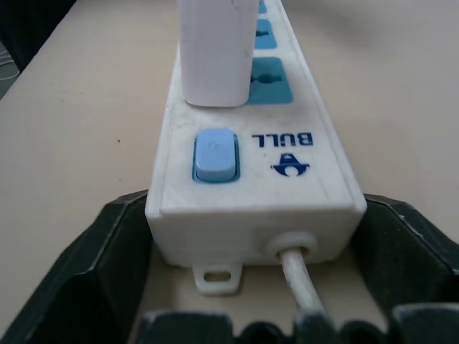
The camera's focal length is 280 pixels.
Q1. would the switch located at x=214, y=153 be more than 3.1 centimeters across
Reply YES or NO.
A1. NO

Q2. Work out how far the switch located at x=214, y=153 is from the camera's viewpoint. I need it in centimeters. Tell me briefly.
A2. Roughly 7.7 centimeters.

